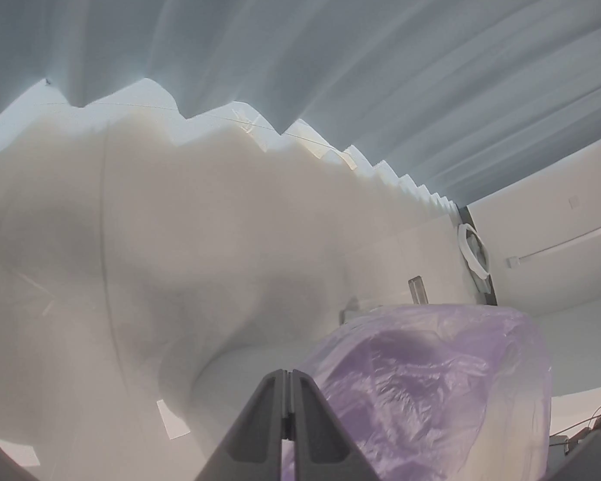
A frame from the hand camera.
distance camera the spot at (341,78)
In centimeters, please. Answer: Depth: 46.8 cm.
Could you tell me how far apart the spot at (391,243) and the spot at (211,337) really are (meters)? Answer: Somewhere around 0.609 m.
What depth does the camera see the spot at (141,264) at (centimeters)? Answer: 25.9 cm or so.
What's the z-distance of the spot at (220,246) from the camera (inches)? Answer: The spot at (220,246) sits about 13.6 in away.
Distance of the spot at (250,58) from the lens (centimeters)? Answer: About 33.6 cm from the camera.
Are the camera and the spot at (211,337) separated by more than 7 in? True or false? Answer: True
